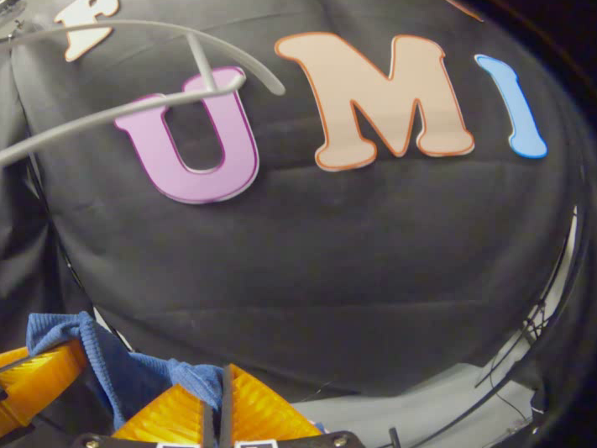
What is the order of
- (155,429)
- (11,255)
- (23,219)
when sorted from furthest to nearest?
(23,219)
(11,255)
(155,429)

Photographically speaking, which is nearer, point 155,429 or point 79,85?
point 155,429

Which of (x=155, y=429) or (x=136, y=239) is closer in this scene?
(x=155, y=429)

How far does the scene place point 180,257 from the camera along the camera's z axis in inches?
22.31

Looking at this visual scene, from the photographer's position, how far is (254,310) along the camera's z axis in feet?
2.013

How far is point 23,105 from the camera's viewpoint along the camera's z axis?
15.59 inches

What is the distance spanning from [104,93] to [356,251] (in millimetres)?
683

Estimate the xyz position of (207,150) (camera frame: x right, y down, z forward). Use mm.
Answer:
(-165, -164, 483)

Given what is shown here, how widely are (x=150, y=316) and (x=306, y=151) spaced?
0.644m

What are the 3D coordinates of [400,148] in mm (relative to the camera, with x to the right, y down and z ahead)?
(200, -161, 464)

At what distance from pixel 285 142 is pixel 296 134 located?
0.089 ft

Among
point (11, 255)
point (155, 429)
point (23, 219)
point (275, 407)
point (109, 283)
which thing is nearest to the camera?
point (155, 429)

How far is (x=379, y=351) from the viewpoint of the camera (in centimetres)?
66.0

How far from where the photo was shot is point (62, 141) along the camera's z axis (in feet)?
1.518

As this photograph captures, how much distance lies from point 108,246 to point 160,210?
21.3 centimetres

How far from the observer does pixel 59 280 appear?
1.744 feet

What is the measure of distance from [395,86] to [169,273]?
26.79 inches

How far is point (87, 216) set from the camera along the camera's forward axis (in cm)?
53.6

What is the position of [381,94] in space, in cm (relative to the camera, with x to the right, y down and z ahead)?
(17.0, -26.4, 42.3)

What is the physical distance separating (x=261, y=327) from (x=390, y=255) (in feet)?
1.228

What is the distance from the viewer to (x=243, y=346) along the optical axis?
667 millimetres

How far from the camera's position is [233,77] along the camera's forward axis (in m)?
0.419
